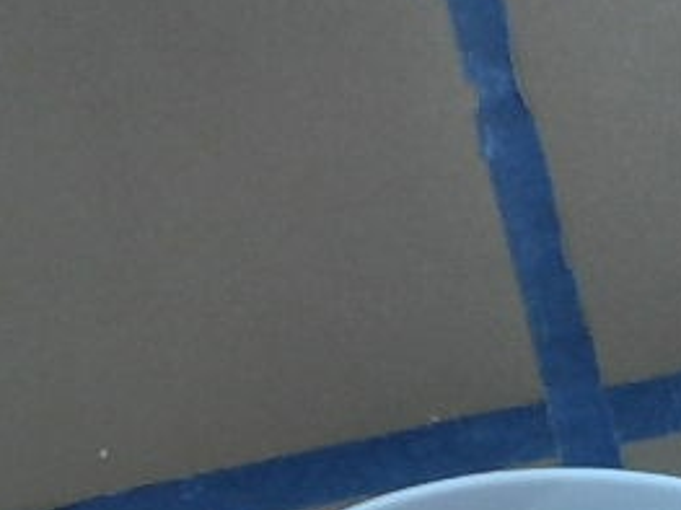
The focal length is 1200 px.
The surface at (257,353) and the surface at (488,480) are 50 mm apart.
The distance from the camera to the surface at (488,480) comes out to 182 mm.
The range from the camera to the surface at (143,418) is 212 mm.
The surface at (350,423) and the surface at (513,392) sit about 28 mm from each other.
